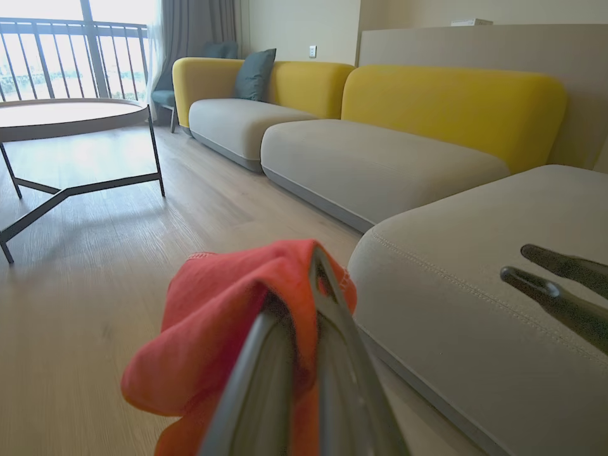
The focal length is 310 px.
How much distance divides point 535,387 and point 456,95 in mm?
1282

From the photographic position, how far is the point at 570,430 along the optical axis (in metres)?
0.388

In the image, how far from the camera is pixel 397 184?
3.396ft

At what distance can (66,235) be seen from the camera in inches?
48.93

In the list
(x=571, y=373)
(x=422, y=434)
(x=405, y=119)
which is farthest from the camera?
(x=405, y=119)

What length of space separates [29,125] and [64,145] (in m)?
1.743

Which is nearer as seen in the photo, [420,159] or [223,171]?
[420,159]

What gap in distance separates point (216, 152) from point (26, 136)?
1.433m

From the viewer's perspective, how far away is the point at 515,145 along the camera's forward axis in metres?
1.201

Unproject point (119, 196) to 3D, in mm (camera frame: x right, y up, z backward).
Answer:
(-942, 164, -1599)

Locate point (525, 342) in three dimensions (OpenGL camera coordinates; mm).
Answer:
(309, -160, -421)

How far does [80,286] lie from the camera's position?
3.225 feet

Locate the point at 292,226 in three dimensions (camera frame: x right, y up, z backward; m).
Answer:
(-0.052, 0.008, -1.350)

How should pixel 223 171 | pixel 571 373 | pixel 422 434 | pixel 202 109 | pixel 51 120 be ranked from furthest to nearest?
pixel 202 109, pixel 223 171, pixel 51 120, pixel 422 434, pixel 571 373

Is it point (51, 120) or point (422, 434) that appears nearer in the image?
point (422, 434)

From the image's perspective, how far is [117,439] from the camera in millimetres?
598

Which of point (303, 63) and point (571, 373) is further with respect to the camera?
point (303, 63)

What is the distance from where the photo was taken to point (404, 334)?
603 mm

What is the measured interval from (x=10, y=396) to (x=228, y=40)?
3.556 m

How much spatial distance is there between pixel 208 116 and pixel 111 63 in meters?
1.675

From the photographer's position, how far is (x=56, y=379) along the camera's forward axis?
0.704 meters

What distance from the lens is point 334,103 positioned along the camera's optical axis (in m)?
1.987

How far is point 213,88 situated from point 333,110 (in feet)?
3.945
